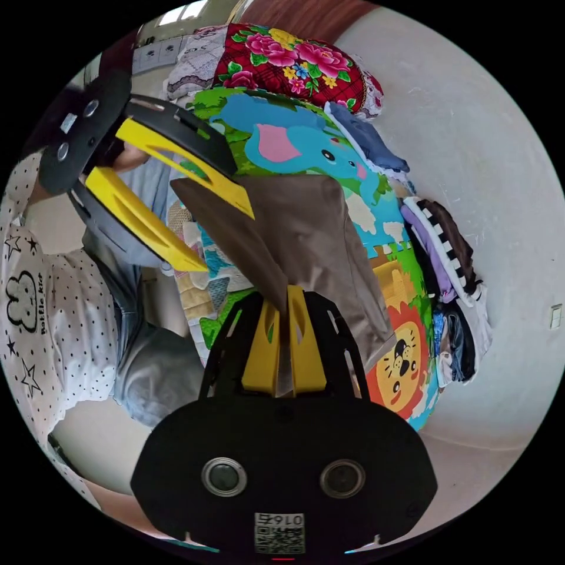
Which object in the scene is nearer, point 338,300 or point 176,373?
point 338,300

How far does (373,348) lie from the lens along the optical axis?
35.5 centimetres

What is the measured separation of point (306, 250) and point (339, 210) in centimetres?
16.2

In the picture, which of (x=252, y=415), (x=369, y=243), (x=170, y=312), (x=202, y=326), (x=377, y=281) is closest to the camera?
(x=252, y=415)

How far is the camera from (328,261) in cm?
36.8

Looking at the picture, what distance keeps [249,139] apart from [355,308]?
0.590m

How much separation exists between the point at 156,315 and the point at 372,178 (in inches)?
57.61

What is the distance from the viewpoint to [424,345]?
55.3cm

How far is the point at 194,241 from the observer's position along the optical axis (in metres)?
0.305

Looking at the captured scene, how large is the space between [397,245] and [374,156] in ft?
1.549

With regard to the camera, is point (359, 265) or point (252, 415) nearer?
point (252, 415)

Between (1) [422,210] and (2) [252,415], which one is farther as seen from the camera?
(1) [422,210]

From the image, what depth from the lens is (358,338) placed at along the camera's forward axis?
0.359m

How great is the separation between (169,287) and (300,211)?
1.014 m

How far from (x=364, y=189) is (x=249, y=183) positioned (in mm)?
497

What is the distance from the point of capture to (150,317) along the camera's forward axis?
881 millimetres

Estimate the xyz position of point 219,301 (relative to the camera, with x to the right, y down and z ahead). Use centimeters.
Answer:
(-11.6, 2.9, 29.9)

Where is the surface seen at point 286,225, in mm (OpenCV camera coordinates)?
(11, -137, 358)

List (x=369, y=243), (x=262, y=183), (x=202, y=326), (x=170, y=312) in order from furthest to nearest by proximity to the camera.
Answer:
(x=170, y=312)
(x=369, y=243)
(x=262, y=183)
(x=202, y=326)

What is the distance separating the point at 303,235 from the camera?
0.363 m

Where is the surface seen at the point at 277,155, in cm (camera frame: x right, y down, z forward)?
(-1.2, -40.9, 42.7)

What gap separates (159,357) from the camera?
0.448 meters

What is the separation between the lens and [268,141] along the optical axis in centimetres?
42.6
